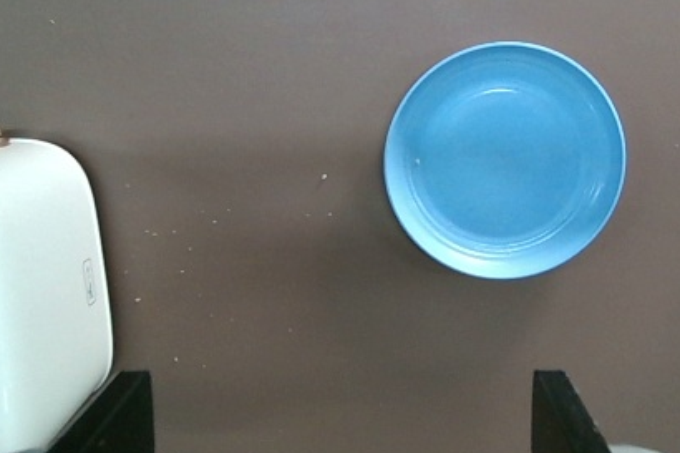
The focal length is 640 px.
lateral gap from the jaws to the blue plate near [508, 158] ... 113 mm right.
end effector tip to the white toaster distance ... 339 mm.
EE-frame vertical error the blue plate ... 12 mm up.
the blue plate forward separation from fingertips along the approach axis ... 380 mm.
